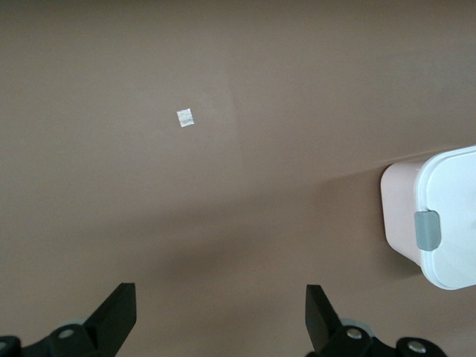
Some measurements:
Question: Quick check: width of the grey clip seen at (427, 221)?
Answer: 0.037 m

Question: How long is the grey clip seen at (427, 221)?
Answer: 0.065 m

